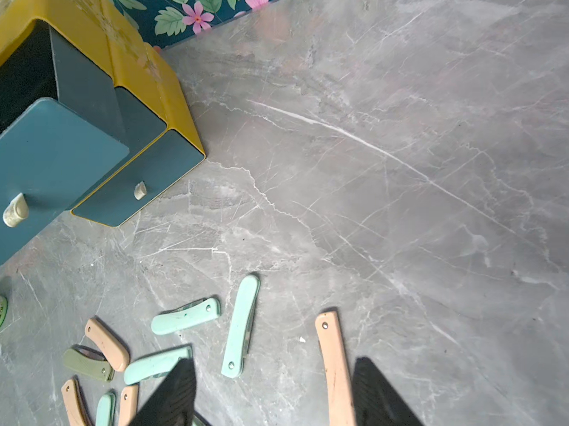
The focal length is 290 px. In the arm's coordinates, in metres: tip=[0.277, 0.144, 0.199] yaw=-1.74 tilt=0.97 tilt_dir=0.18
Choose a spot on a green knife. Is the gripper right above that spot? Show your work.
Green knife: pixel (194, 314)
Where the gripper would land: (365, 359)
Gap right in the image: about -0.183 m
Gap up in the image: about 0.041 m
Image right, in the arm's axes = (cos(yaw), sin(yaw)) = (cos(-1.74), sin(-1.74)) = (-0.168, -0.986)
Image up, in the arm's axes = (-sin(yaw), cos(yaw)) = (0.986, -0.168)
Move = gap right * image right + gap up * image up = -0.183 * (-0.168, -0.986) + 0.041 * (0.986, -0.168) = (0.071, 0.174) m
Target = tip + move = (0.277, 0.144) + (0.071, 0.174) = (0.348, 0.318) m
Length of the move = sqrt(0.071^2 + 0.174^2) = 0.188 m
Lined up (within 0.02 m)? 0.188 >= 0.02, so no
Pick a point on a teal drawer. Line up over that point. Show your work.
Teal drawer: pixel (171, 156)
Where the gripper would land: (365, 359)
Gap right in the image: about -0.209 m
Gap up in the image: about 0.226 m
Image right, in the arm's axes = (cos(yaw), sin(yaw)) = (cos(-1.74), sin(-1.74)) = (-0.168, -0.986)
Image up, in the arm's axes = (-sin(yaw), cos(yaw)) = (0.986, -0.168)
Move = gap right * image right + gap up * image up = -0.209 * (-0.168, -0.986) + 0.226 * (0.986, -0.168) = (0.258, 0.168) m
Target = tip + move = (0.277, 0.144) + (0.258, 0.168) = (0.535, 0.312) m
Length of the move = sqrt(0.258^2 + 0.168^2) = 0.308 m
Lined up before moving (within 0.02 m)? 0.308 >= 0.02, so no
